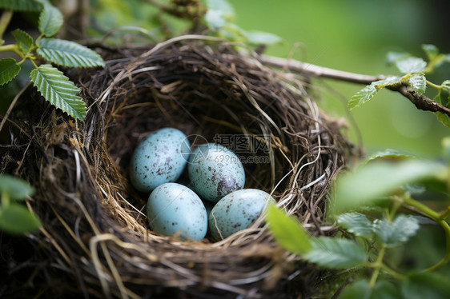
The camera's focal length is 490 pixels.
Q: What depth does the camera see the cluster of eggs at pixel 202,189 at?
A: About 0.231m.
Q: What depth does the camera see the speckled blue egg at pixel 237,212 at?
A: About 0.205m.
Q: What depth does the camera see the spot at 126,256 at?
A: About 0.174m.
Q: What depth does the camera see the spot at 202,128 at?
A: About 0.261m.
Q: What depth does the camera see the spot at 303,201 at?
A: About 0.202m.
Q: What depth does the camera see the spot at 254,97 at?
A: About 0.238m.
